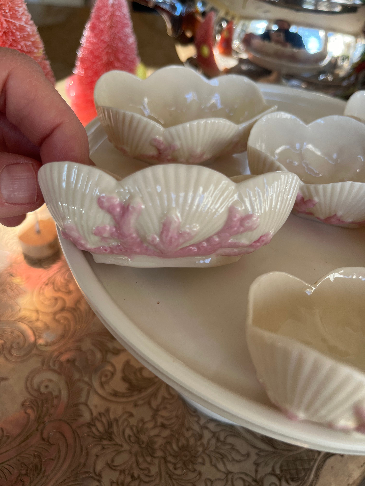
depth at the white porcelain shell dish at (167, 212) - 8.2 inches.
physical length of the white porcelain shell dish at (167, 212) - 3.8 inches.
